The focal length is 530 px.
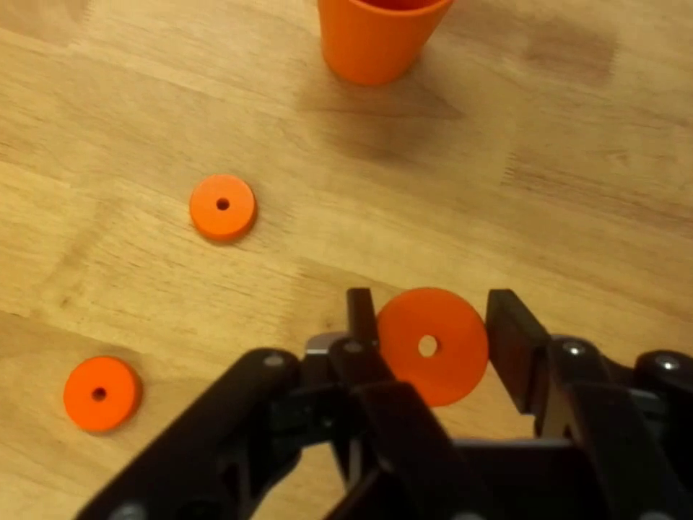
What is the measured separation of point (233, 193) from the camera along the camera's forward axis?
29.1 centimetres

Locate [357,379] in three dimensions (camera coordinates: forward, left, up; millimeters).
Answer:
(113, -2, -25)

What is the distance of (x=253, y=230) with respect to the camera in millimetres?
298

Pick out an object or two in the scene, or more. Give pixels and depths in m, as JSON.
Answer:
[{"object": "table", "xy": [591, 239], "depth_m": 0.319}, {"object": "tapered orange cup", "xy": [375, 43], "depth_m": 0.266}, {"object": "orange holed disc", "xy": [458, 347], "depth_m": 0.159}]

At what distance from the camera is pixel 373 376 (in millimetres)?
114

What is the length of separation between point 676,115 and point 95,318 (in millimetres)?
369

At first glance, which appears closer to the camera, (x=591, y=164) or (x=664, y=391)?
(x=664, y=391)

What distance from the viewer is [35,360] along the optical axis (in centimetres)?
27.3

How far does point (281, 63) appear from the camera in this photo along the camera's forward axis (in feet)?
1.05

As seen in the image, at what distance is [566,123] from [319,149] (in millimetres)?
155

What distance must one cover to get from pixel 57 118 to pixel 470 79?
245 mm

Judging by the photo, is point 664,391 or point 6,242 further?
point 6,242

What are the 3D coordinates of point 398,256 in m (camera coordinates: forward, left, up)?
(0.304, -0.030, 0.002)

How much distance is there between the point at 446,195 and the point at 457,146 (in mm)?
32

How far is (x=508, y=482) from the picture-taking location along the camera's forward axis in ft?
0.29

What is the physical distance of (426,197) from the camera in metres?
0.31

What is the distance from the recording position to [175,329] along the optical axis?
283mm

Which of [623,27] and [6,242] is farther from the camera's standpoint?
[623,27]
